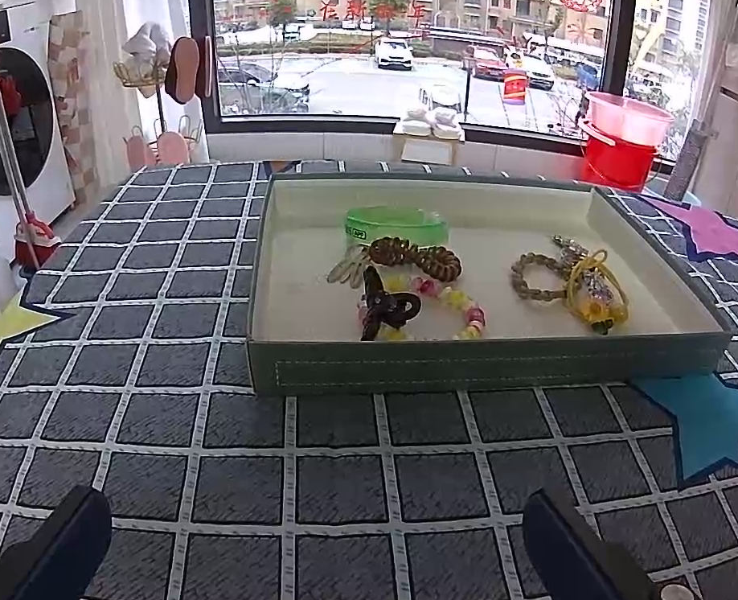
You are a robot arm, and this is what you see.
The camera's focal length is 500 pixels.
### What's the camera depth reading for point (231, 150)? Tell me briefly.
Its depth is about 203 cm.

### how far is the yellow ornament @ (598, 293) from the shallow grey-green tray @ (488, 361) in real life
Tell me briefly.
Looks like 13 cm.

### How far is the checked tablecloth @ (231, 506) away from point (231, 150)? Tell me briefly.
approx 205 cm

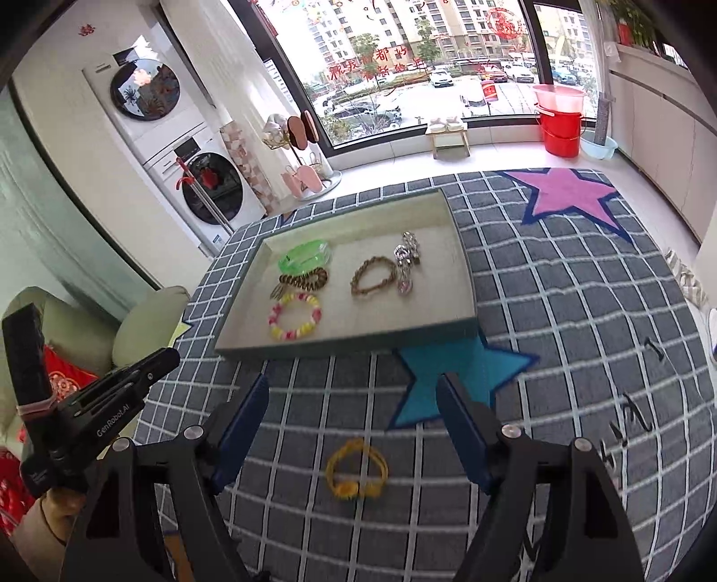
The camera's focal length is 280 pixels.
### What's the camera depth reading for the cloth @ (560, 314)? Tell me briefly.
Its depth is about 20 cm.

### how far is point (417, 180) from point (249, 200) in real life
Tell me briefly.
Looks like 166 cm.

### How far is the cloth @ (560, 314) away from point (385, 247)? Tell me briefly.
approx 22 cm

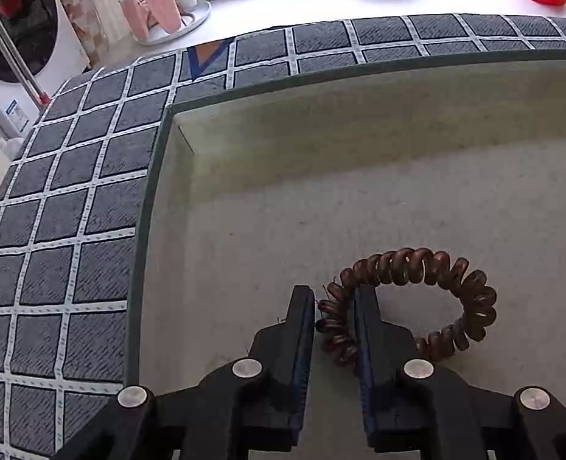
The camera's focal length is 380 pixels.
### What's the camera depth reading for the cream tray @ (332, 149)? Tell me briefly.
Its depth is about 17 cm.

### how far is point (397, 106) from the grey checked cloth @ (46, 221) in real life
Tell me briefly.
Looks like 21 cm.

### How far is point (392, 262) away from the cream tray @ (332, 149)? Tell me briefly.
approx 7 cm

